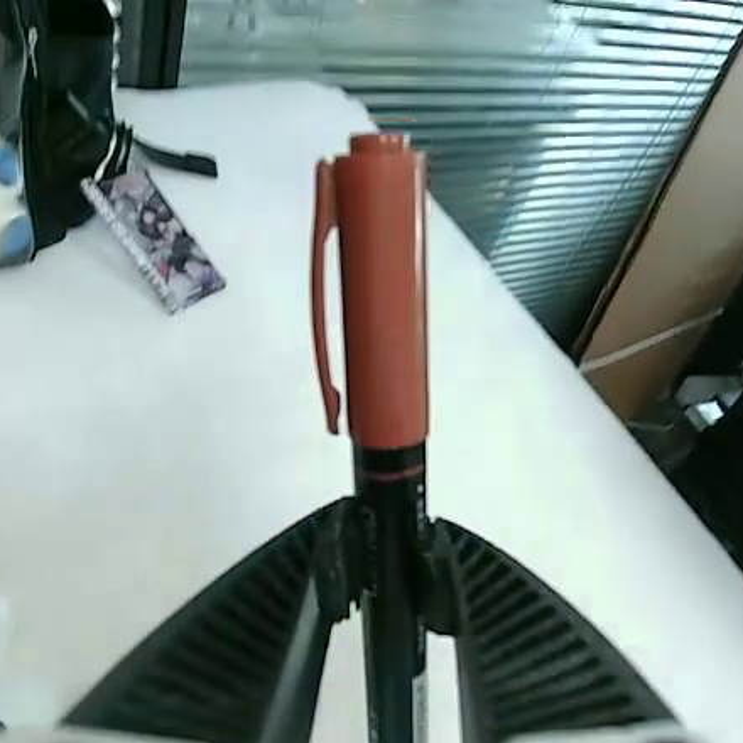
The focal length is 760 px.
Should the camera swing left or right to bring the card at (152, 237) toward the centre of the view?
Left.
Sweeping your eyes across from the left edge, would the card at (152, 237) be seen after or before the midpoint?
Before.
